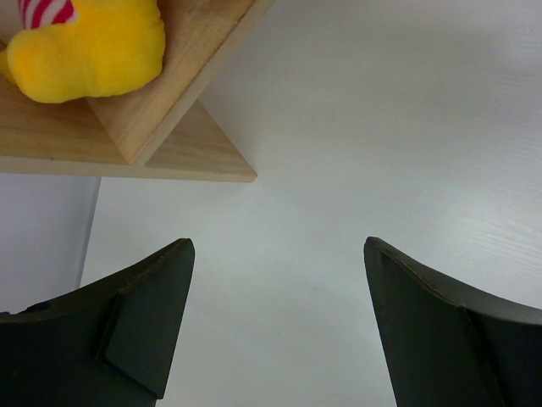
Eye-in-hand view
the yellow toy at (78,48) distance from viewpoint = 0.189 m
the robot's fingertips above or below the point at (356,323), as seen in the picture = above
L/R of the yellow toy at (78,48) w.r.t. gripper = left
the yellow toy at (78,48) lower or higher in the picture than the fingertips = higher
